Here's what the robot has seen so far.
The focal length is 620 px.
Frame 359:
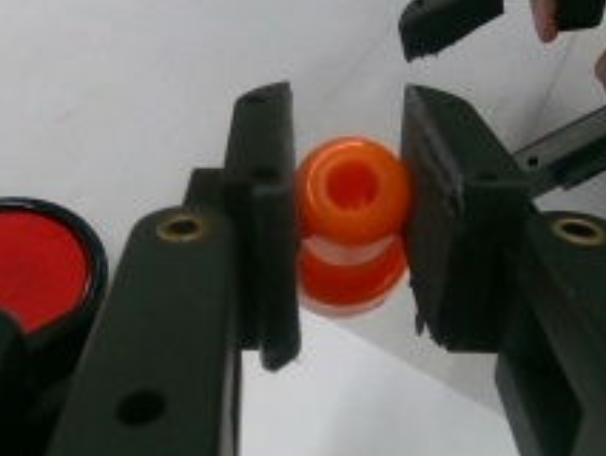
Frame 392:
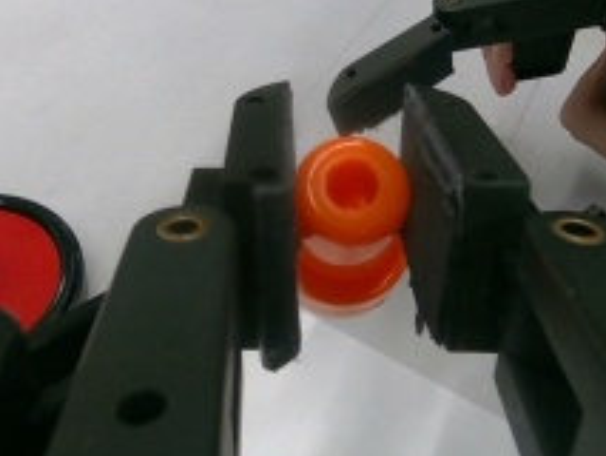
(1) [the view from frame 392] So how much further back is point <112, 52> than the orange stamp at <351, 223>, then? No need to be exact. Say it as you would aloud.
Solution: one hundred eighty-one millimetres
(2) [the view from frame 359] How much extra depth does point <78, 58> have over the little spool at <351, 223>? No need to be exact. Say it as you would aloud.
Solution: one hundred eighty-five millimetres
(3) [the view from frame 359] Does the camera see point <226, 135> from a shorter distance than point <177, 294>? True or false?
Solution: false
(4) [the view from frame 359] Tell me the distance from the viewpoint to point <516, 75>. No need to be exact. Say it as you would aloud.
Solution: three hundred twenty-nine millimetres
